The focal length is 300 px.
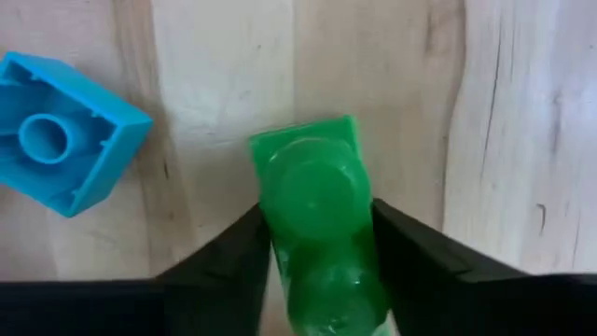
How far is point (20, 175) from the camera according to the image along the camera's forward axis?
8.7cm

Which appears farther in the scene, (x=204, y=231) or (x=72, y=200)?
(x=204, y=231)

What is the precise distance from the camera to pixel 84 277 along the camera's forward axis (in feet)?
0.40

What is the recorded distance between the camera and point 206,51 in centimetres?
10.4

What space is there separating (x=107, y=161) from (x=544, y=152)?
0.513 ft

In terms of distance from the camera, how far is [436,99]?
4.42 inches

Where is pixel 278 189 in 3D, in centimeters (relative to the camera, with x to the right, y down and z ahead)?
(-0.5, 0.6, 8.2)

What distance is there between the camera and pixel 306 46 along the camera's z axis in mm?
105

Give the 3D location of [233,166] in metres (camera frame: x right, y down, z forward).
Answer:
(-0.024, 0.000, 0.114)

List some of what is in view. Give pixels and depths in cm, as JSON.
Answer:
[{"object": "small green block", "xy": [315, 210], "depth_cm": 8.1}, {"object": "light blue block", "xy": [63, 172], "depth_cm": 9.1}]

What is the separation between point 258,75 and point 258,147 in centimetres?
2.6

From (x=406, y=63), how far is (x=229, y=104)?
0.07 meters

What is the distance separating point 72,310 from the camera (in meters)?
0.04

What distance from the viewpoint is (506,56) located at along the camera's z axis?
0.11 metres

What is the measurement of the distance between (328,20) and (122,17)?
0.07 meters

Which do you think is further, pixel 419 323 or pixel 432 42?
pixel 432 42

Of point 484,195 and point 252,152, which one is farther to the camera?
point 484,195

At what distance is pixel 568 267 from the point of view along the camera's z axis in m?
0.13
